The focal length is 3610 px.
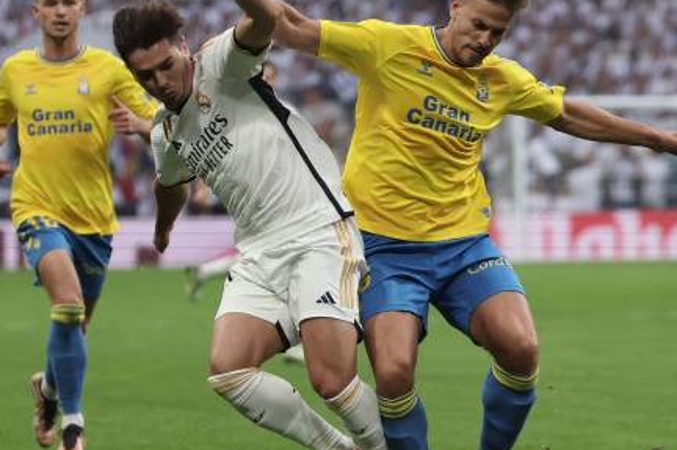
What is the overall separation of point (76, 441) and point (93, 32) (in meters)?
38.4

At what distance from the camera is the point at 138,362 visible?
28488mm

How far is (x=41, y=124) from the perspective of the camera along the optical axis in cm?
1965

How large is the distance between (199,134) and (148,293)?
30.7m

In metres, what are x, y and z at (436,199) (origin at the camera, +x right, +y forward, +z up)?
(0.39, 14.43, 0.10)

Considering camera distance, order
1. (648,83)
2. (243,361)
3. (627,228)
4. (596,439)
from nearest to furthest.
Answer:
(243,361) < (596,439) < (627,228) < (648,83)

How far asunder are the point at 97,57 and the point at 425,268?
5.98 metres

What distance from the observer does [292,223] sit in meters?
13.8

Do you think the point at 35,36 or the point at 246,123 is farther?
the point at 35,36

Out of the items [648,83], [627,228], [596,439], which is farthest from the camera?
[648,83]

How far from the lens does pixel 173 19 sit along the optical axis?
13255 millimetres

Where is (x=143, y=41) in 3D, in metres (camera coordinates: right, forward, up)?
(-0.71, 13.19, 0.67)

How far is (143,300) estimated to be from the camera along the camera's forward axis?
4248 cm

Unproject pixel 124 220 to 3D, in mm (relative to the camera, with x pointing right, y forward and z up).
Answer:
(-3189, 53890, 70)

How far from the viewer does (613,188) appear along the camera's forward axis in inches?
2336

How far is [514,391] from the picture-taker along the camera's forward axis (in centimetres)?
1429

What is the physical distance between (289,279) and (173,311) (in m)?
25.6

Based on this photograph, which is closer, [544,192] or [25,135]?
[25,135]

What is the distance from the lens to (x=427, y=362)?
28.4 meters

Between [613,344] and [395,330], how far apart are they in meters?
17.7

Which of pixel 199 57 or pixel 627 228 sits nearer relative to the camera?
pixel 199 57

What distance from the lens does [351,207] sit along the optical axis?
558 inches

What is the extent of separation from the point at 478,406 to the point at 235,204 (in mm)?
8787
